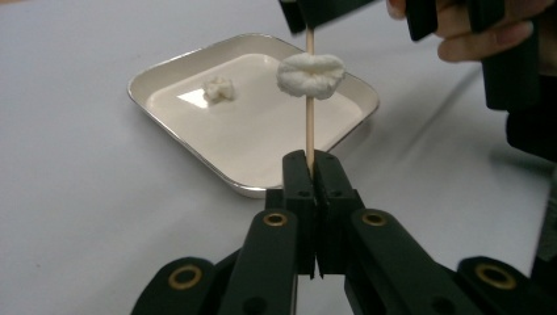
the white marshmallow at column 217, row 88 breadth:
2 cm
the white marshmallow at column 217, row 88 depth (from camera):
22 cm
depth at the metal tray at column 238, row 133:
20 cm
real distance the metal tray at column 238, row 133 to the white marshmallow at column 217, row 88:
4 cm
